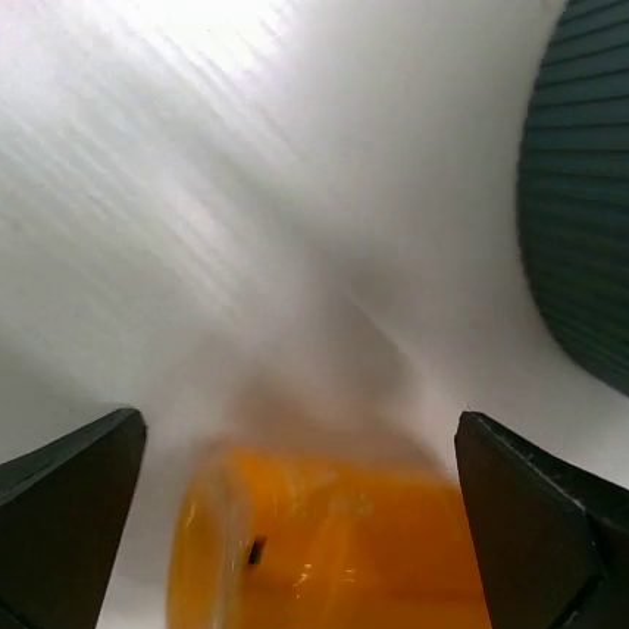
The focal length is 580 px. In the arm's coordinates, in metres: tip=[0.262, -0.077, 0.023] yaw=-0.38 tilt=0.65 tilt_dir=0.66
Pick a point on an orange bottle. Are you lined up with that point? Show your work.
Orange bottle: pixel (328, 573)
Where the gripper would land if it went straight down: (280, 403)
Gap right in the image: about -0.008 m (measured in the arm's xy plane; from this camera angle, the point appears right of the landing spot)
Gap up in the image: about -0.013 m
Image right, in the arm's axes = (cos(yaw), sin(yaw)) = (cos(-0.38), sin(-0.38)) = (0.929, -0.371)
Image up, in the arm's axes = (-sin(yaw), cos(yaw)) = (0.371, 0.929)
Move = gap right * image right + gap up * image up = -0.008 * (0.929, -0.371) + (-0.013) * (0.371, 0.929) = (-0.012, -0.009) m
Goal = tip + move = (0.262, -0.077) + (-0.012, -0.009) = (0.250, -0.086) m
Distance to move = sqrt((-0.012)^2 + (-0.009)^2) = 0.015 m
Lined up (within 0.02 m)? 0.015 < 0.02, so yes
